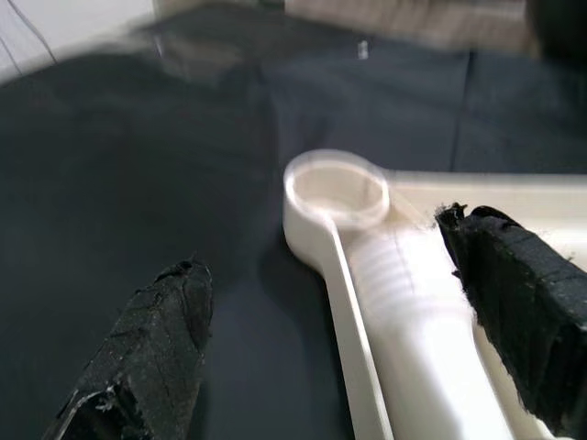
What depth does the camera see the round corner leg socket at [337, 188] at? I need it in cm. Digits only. 22.5
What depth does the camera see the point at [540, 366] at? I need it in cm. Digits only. 6.7
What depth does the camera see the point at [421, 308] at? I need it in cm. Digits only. 15.3
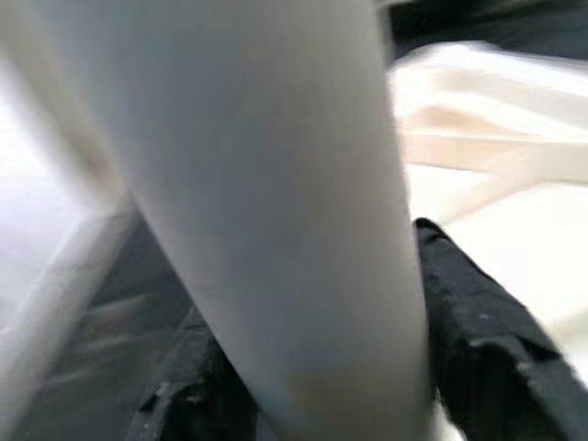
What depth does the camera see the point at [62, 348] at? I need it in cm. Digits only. 26.2
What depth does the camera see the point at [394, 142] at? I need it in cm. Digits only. 5.6
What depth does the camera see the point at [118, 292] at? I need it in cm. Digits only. 30.8
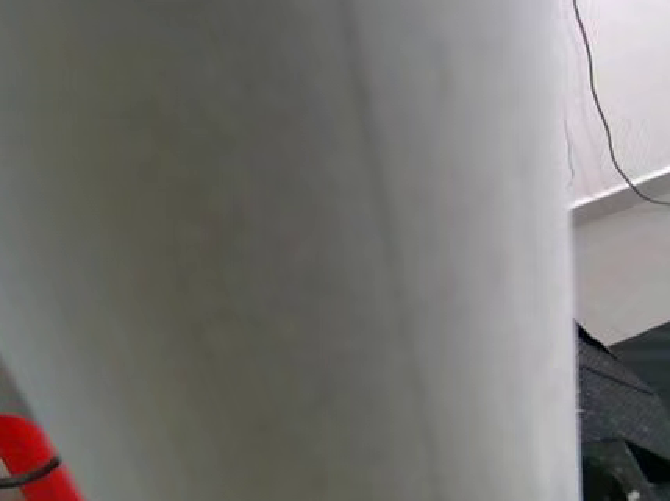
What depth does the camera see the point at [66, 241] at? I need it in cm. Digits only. 4.7
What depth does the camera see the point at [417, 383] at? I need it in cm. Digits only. 5.5
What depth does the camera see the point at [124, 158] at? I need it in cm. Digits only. 4.4
